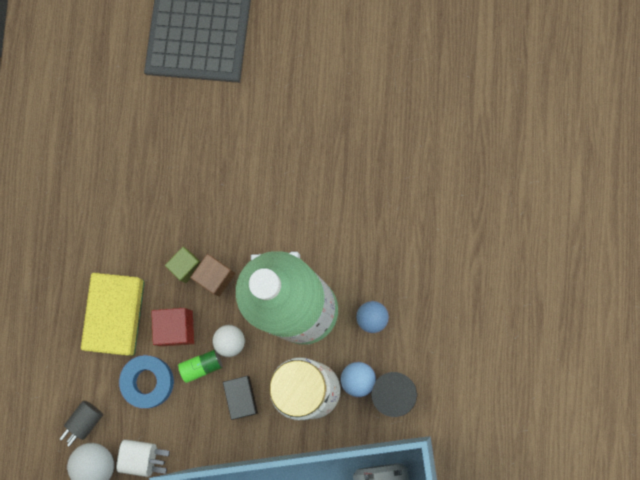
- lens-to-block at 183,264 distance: 142 cm
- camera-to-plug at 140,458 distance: 139 cm
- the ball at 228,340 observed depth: 139 cm
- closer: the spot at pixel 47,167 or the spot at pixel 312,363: The spot at pixel 312,363
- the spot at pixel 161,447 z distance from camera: 142 cm
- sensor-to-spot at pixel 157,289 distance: 145 cm
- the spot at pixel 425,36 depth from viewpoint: 146 cm
